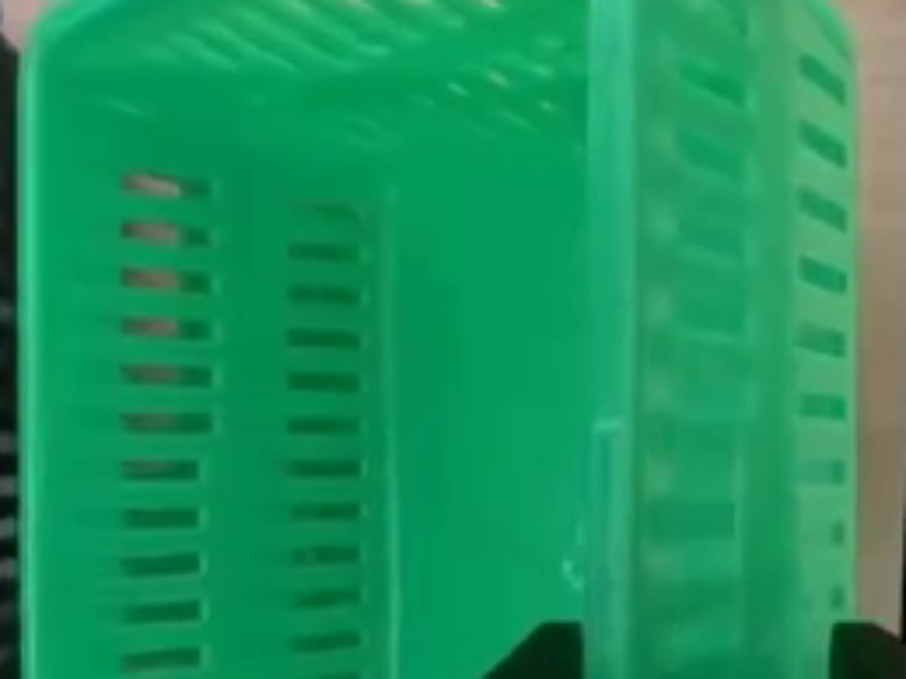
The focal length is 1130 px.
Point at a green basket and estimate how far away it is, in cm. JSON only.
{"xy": [439, 96], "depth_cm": 17.0}
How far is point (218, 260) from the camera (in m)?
0.178
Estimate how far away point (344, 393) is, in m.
0.195
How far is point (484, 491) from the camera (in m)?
0.197
